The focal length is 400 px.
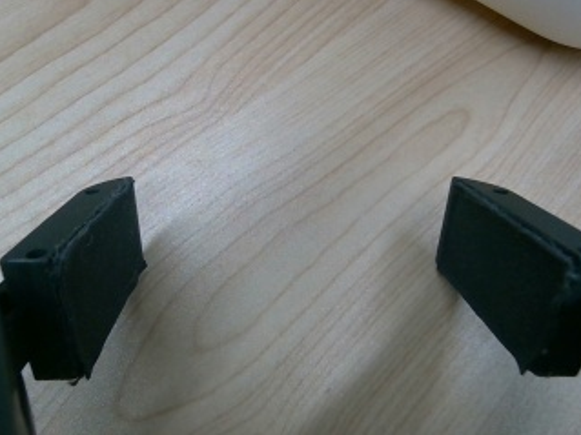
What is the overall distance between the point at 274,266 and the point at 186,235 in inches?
1.04

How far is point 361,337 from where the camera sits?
106 mm

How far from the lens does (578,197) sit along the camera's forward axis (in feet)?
0.419

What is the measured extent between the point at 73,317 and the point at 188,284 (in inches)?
1.62

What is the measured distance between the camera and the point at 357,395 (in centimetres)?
10.1

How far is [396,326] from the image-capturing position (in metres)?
0.108

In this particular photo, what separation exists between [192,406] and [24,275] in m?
0.054

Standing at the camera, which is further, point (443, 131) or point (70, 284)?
point (443, 131)

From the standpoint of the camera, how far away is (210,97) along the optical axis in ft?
0.426

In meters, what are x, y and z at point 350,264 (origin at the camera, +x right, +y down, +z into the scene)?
(0.017, 0.013, 0.113)

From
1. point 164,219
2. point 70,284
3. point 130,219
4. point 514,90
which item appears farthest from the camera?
point 514,90

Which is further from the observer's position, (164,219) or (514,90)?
(514,90)

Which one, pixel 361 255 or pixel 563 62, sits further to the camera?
pixel 563 62

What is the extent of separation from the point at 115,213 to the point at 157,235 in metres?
0.028

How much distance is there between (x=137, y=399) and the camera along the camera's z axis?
0.096 meters

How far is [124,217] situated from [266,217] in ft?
0.137

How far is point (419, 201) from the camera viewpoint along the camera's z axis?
12.2 centimetres

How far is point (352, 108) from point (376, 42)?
3.1 centimetres

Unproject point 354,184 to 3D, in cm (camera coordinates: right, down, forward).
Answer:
(1.9, -1.0, 12.2)

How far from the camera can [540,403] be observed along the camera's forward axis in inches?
4.01

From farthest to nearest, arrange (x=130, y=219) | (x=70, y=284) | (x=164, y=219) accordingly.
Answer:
(x=164, y=219) > (x=130, y=219) > (x=70, y=284)

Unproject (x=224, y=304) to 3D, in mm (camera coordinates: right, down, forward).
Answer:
(-18, 24, 106)

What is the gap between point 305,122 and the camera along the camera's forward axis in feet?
0.423
